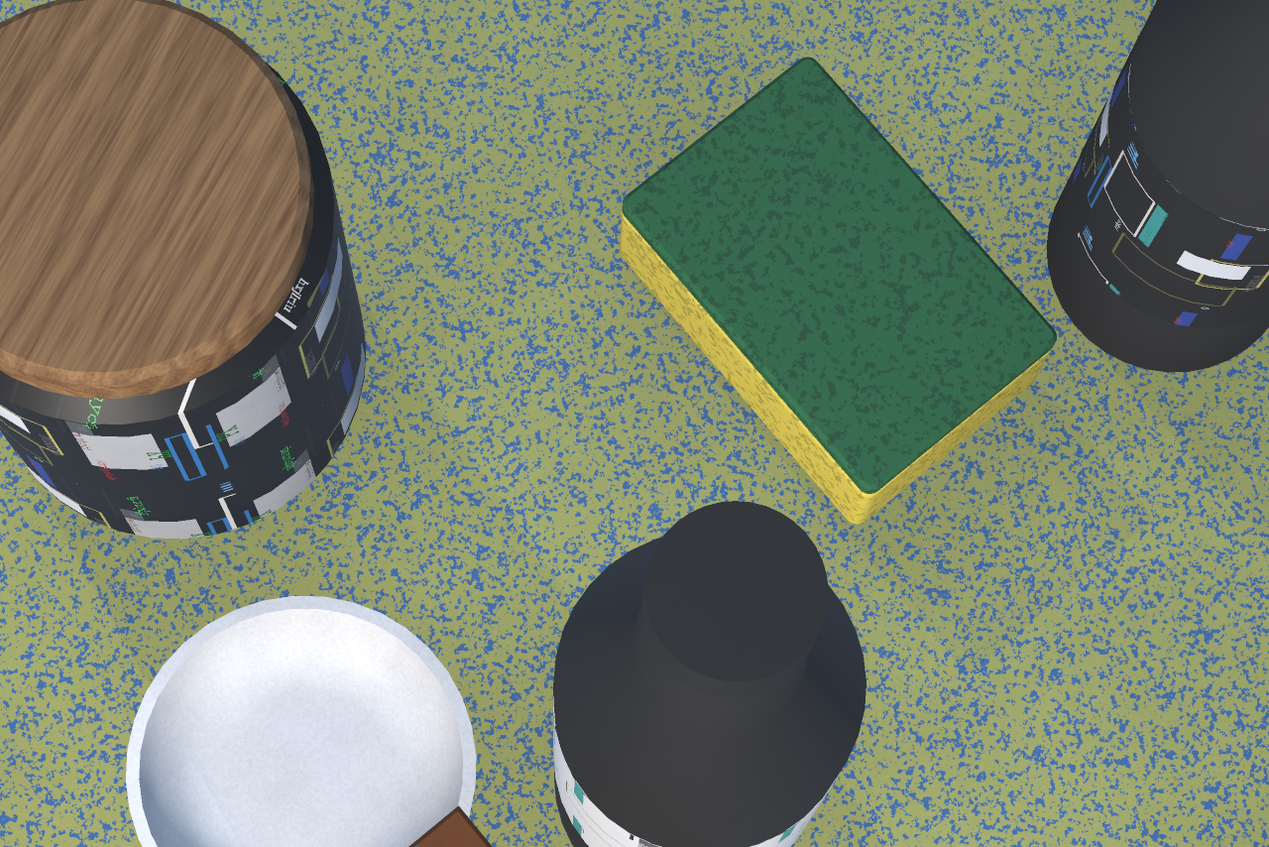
> Is the bottle at pixel x=706, y=688 more distant from the camera than 100 cm?
no
> Is the jar at pixel x=167, y=271 more distant from the camera than 100 cm?
no
> Is the bowl at pixel x=299, y=733 more distant from the camera than 200 cm?
no
